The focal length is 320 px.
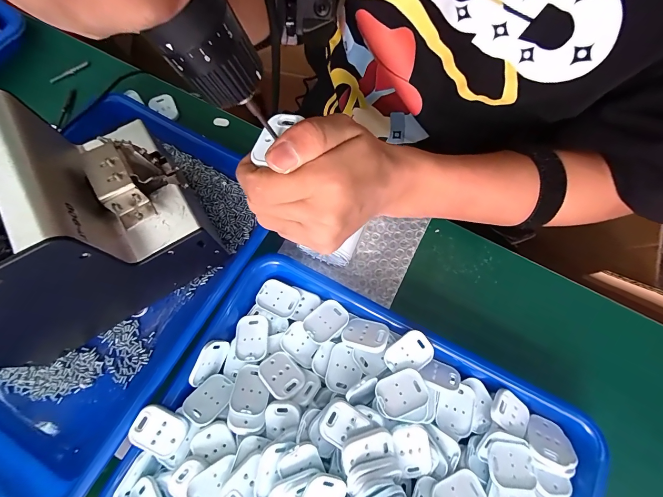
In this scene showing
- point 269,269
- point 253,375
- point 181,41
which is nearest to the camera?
point 181,41

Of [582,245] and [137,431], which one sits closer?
[137,431]

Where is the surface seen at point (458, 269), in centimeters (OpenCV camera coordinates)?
(13.0, 2.1, 32.5)

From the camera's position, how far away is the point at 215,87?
137mm

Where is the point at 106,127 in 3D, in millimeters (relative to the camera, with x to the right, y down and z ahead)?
(-241, -129, 338)

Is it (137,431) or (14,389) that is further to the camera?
(14,389)

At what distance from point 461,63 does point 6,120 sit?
30.9 cm

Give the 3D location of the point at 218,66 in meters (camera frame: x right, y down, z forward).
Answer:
(-0.046, -0.074, 0.129)

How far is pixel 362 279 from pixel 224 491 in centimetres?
19.9

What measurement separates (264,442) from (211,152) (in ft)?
0.974

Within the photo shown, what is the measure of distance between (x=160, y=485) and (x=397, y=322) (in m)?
0.221

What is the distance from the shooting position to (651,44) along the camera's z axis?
16.2 cm

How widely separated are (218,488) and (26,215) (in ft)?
0.708

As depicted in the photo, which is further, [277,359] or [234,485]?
[277,359]

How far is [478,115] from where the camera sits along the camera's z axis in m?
0.292

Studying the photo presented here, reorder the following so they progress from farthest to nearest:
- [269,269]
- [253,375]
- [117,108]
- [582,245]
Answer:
[582,245], [117,108], [269,269], [253,375]

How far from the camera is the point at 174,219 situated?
243mm

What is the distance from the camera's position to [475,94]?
25.6cm

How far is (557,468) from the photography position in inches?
9.49

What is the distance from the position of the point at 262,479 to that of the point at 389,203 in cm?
21.8

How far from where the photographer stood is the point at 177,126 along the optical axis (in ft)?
1.201

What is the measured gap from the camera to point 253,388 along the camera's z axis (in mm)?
262

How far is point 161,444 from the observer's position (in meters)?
0.240
